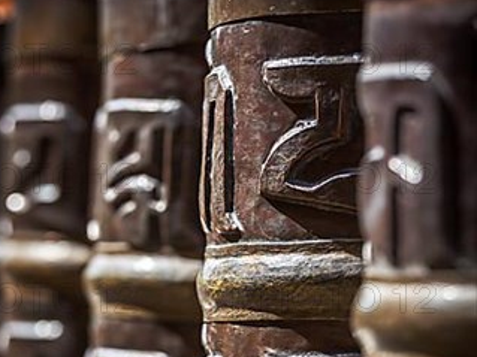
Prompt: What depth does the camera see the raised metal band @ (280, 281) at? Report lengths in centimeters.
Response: 197.3

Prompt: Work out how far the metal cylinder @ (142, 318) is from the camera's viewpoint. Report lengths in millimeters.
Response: 2261

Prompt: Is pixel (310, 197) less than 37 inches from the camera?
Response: no

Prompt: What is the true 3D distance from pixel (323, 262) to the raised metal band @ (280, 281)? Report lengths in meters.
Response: 0.025

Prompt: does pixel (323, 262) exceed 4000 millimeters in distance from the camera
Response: no

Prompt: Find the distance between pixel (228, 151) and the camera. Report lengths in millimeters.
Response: 2006

